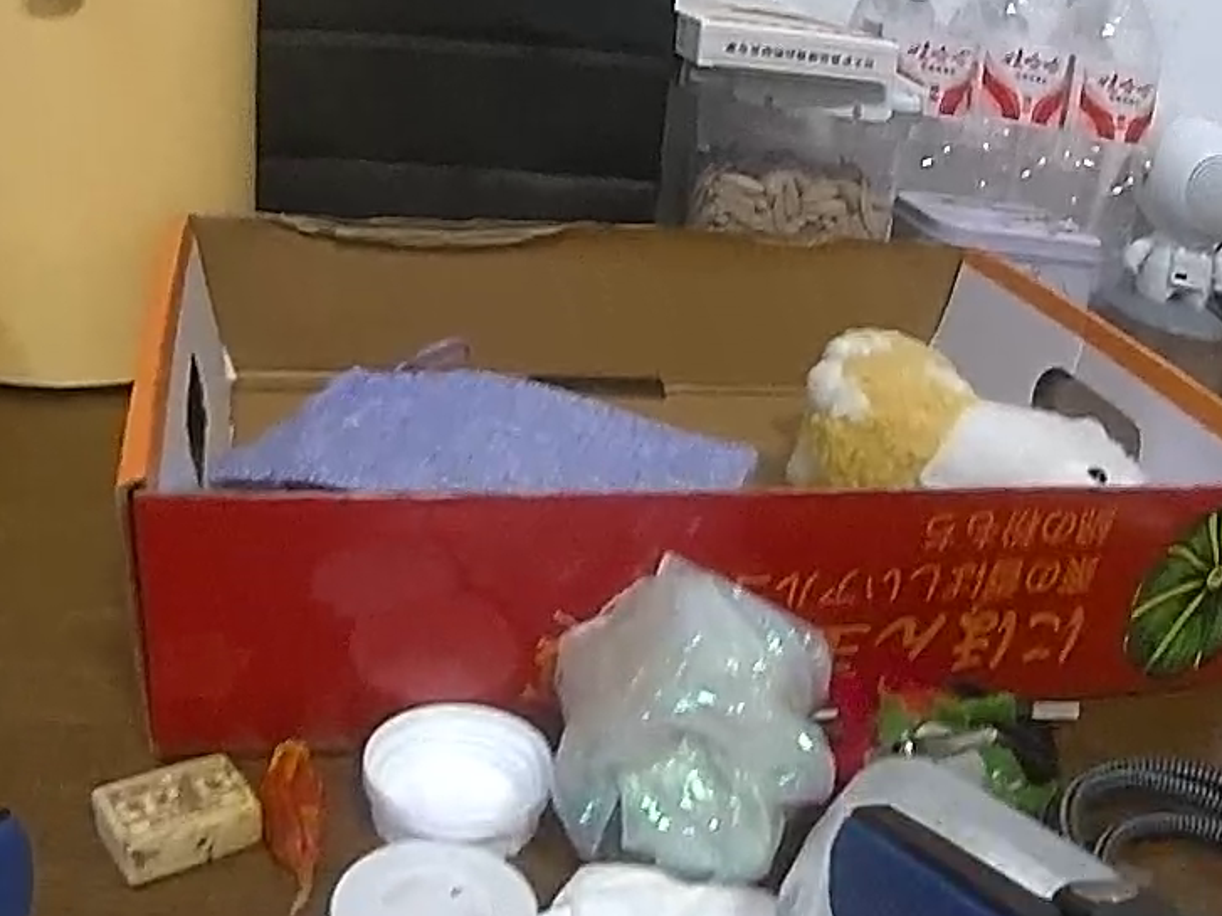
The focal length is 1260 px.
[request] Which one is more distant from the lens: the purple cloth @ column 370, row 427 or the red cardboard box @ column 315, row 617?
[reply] the purple cloth
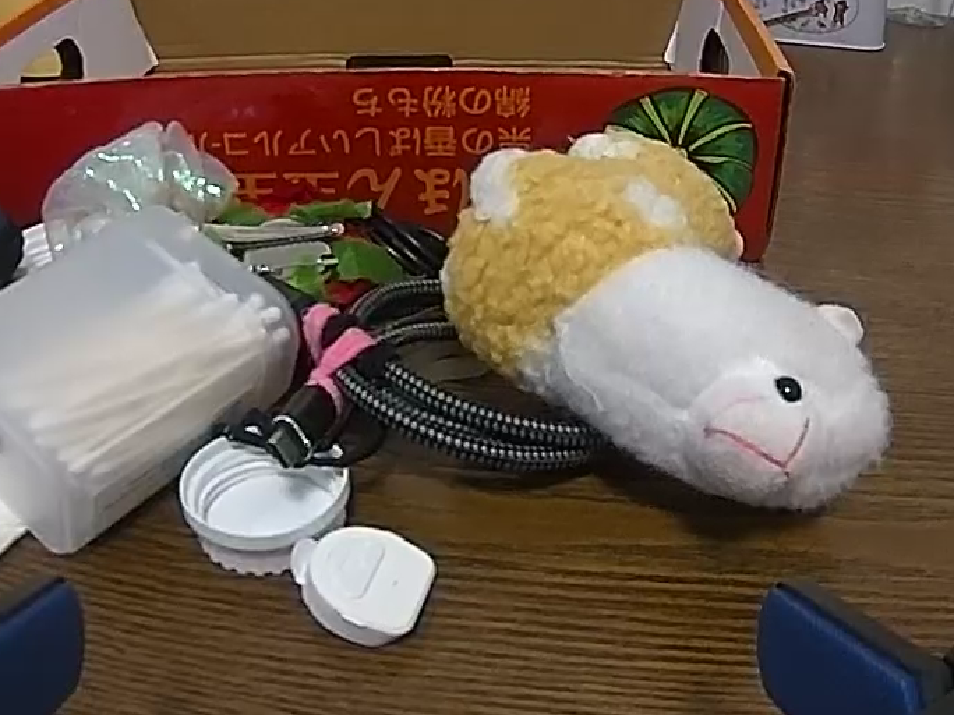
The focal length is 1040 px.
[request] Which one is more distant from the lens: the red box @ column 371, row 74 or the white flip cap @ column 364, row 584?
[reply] the red box
